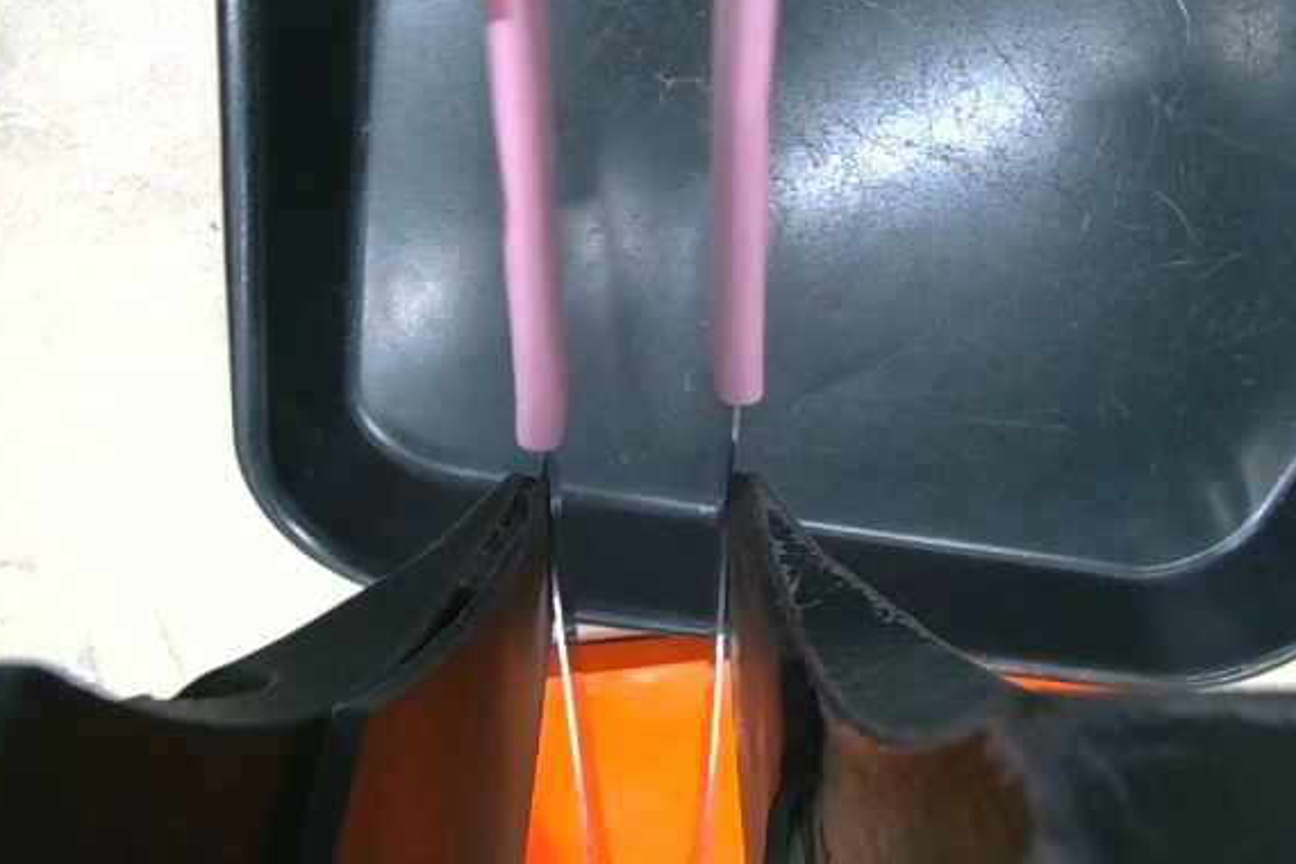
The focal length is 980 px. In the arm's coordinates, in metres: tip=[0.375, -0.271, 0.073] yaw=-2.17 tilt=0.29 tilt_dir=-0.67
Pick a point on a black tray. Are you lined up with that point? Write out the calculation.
Black tray: at (1210, 169)
Going straight down, the gripper lands at: (646, 311)
Gap right in the picture ≈ 0.105 m
Gap up in the picture ≈ 0.032 m
Picture right, in the arm's axes = (cos(yaw), sin(yaw)) = (cos(-2.17), sin(-2.17)) = (-0.564, -0.826)
Picture up, in the arm's axes = (-sin(yaw), cos(yaw)) = (0.826, -0.564)
Move = gap right × picture right + gap up × picture up = 0.105 × (-0.564, -0.826) + 0.032 × (0.826, -0.564) = (-0.033, -0.105) m
Goal = tip + move = (0.375, -0.271) + (-0.033, -0.105) = (0.342, -0.376) m
Distance to move = √((-0.033)² + (-0.105)²) = 0.110 m
Lined up (within 0.02 m)? 0.110 ≥ 0.02, so no
